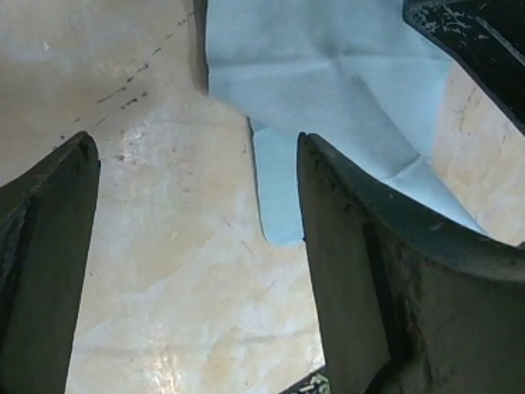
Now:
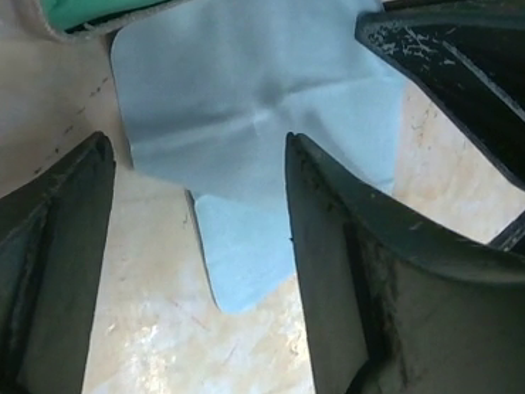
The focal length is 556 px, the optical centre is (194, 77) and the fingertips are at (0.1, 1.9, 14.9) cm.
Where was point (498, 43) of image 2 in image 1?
[523, 15]
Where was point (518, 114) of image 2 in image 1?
out of view
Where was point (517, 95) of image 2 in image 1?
out of view
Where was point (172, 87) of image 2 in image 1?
[248, 26]
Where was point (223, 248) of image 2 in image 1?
[274, 183]
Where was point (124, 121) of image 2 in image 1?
[206, 48]
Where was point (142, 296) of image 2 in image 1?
[201, 210]
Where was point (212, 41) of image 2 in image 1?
out of view
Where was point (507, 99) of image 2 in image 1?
out of view
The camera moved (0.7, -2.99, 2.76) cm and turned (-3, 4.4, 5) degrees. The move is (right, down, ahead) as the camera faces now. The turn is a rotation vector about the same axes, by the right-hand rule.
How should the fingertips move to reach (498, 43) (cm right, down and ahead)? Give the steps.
Match in image 1: (523, 15)
Lens distortion: small
Corrected for the turn = (523, 15) rotated by (3, -4.4, -5) degrees = (463, -37)
Shift in y = -37 - 43 = -80 px
Pixels from centre = -37 - 77 = -114 px
Depth = (focal length * move down - pixels from centre * move ahead) / shift = (556 * (-2.99) - (-114) * 2.76) / (-80) = (-1662.44 - (-314.64)) / (-80) = -1347.8 / (-80) = 16.8 cm
Right of the camera = (x - centre x) * depth / focal length = (498 - 194) * 16.8 / 556 = 9.2 cm
Down from the camera = (y - centre y) * depth / focal length = (43 - 77) * 16.8 / 556 = -1.0 cm
Offset = (right, down, depth) - fingertips = (9.2, -1.0, 16.8) - (0.1, 1.9, 14.9) = (9.1, -2.9, 1.9) cm
Between the fingers? no
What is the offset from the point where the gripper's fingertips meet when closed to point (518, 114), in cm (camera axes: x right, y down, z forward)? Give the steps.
Match in image 1: out of view, so can't triangulate
Depth ~ 16.4 cm
Right of the camera = (x - centre x) * depth / focal length = (518 - 194) * 16.4 / 556 = 9.6 cm
Down from the camera = (y - centre y) * depth / focal length = (114 - 77) * 16.4 / 556 = 1.1 cm
Offset = (right, down, depth) - fingertips = (9.6, 1.1, 16.4) - (0.1, 1.9, 14.9) = (9.5, -0.8, 1.5) cm
Between the fingers? no
